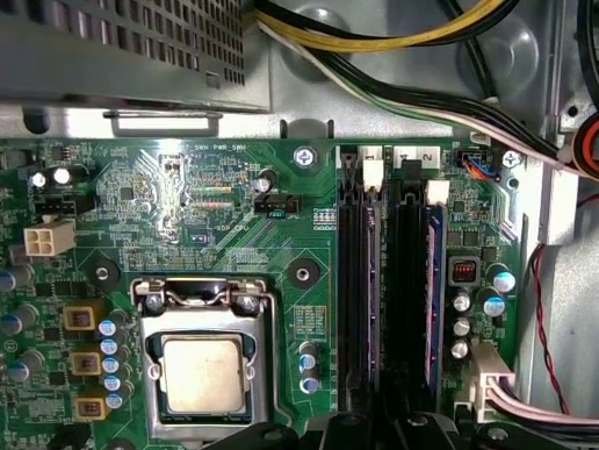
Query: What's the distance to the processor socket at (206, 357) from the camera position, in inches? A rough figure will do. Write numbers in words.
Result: seven inches
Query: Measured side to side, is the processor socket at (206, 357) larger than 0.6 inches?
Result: yes
